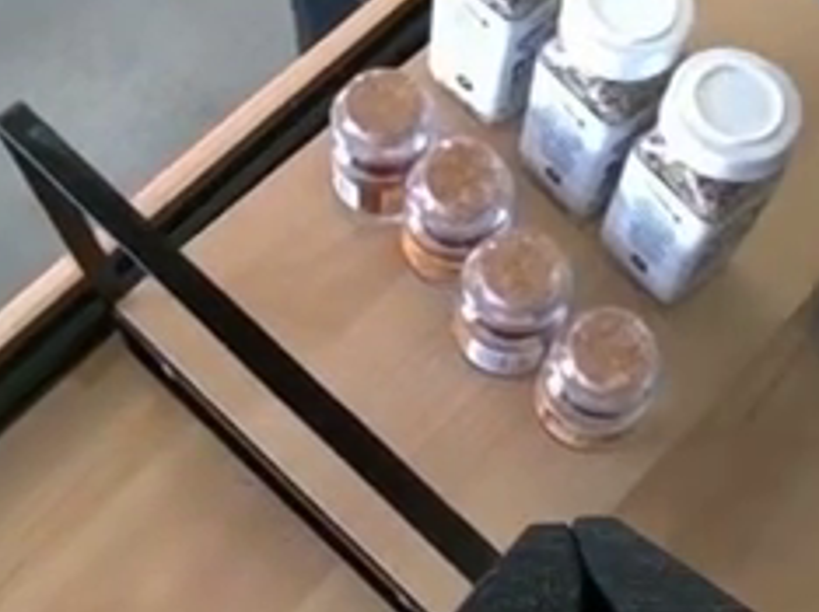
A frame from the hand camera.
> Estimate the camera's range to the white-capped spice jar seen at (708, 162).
About 37.0 centimeters.
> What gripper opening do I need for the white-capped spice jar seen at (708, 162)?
Around 4.7 centimeters, I'd say.
